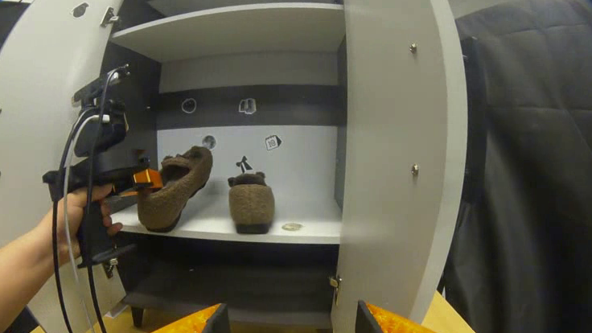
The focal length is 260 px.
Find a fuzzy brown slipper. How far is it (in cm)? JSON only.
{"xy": [250, 195], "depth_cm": 41.7}
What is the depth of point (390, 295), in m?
0.198
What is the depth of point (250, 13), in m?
0.391
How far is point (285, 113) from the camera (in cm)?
70.0
